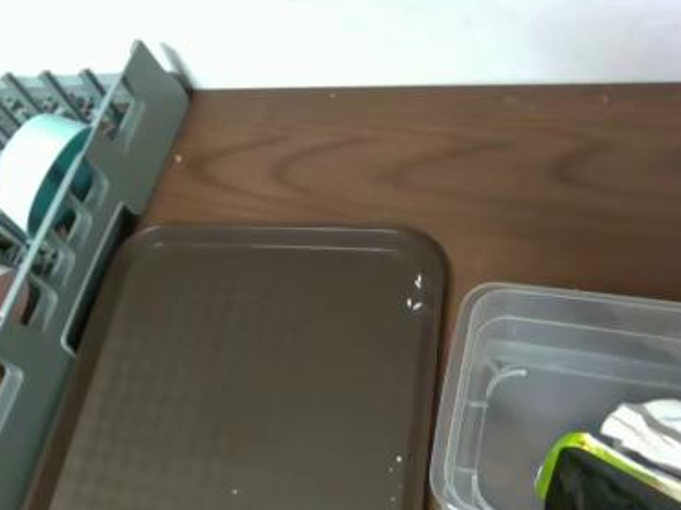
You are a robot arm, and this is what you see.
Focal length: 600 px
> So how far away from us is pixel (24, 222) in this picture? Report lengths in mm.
473
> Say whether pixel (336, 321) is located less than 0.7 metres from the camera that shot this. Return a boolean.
True
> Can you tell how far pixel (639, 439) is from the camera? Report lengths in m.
0.367
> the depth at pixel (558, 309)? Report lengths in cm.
36.0
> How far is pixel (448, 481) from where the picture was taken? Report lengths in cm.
31.8
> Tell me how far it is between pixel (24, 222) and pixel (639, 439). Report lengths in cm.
47.0
